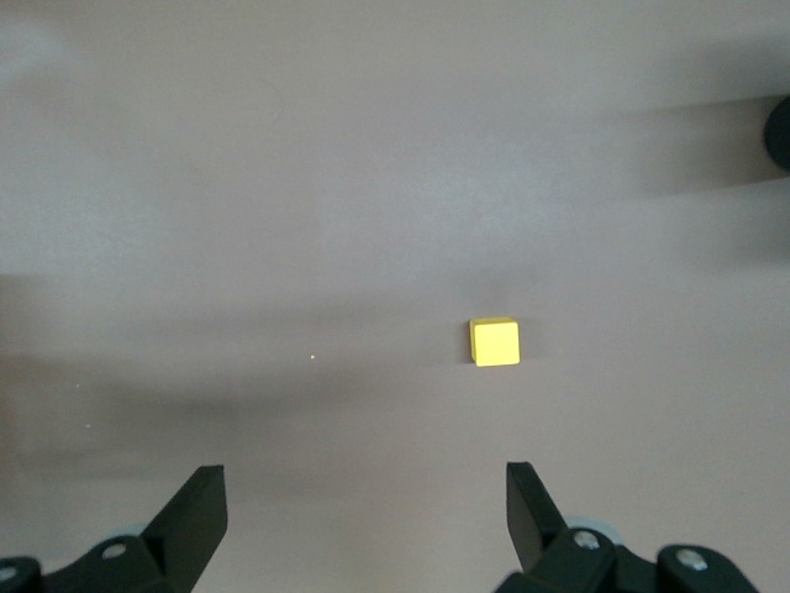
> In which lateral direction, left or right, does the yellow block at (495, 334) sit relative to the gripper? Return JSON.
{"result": "right"}
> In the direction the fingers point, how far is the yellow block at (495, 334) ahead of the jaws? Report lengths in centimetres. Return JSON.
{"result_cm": 38.2}
